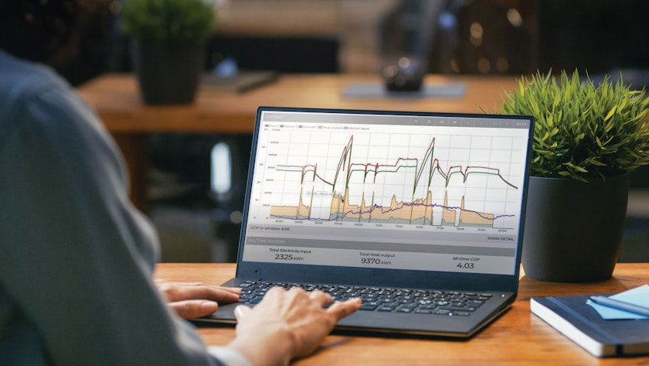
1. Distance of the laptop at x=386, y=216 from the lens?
156 cm
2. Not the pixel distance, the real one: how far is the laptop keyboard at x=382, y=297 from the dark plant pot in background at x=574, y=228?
24 cm
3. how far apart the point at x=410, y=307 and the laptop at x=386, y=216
14 cm
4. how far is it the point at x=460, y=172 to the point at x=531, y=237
12 cm
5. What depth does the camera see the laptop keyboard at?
150 cm
